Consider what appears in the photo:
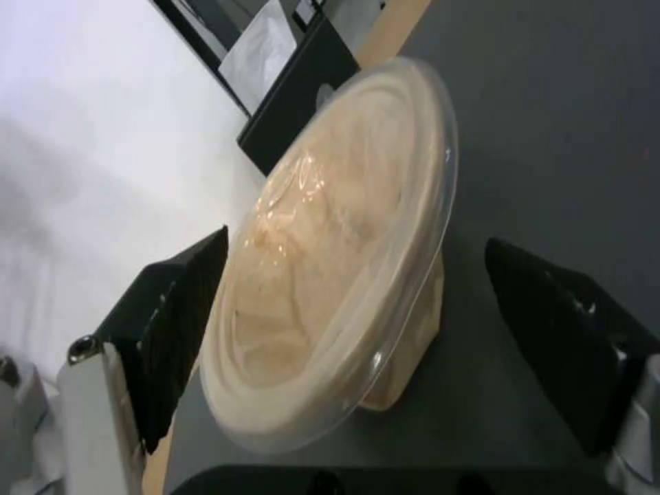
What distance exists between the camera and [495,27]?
10.25 inches

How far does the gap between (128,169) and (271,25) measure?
316 mm

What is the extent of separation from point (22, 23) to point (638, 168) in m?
0.747

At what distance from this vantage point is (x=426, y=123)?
0.110 m

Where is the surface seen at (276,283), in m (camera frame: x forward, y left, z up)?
(0.221, 0.035, -0.017)

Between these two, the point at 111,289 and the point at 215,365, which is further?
the point at 111,289

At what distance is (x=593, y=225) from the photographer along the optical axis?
0.126 metres

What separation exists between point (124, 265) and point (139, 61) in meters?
0.273

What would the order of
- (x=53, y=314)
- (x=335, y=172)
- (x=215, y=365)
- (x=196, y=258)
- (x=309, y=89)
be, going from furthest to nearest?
(x=53, y=314) > (x=309, y=89) > (x=335, y=172) > (x=215, y=365) > (x=196, y=258)

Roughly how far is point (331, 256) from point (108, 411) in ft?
0.521

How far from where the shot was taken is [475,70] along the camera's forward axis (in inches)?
9.89

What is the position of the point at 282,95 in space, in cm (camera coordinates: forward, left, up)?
(49.2, 6.8, 16.9)

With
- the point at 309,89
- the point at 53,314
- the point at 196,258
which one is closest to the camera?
the point at 196,258

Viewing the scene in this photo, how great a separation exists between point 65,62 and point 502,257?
2.253 ft

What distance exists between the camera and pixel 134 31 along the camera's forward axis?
1.832 ft

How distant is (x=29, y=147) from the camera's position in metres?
0.544

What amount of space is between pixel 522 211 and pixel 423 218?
94mm

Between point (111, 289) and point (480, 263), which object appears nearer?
point (480, 263)

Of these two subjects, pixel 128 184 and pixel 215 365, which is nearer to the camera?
pixel 215 365

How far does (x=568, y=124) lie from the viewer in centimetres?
15.8

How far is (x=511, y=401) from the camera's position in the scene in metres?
0.119

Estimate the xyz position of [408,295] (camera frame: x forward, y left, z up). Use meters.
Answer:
(0.085, -0.020, -0.009)

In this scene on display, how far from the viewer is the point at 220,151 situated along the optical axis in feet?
2.061
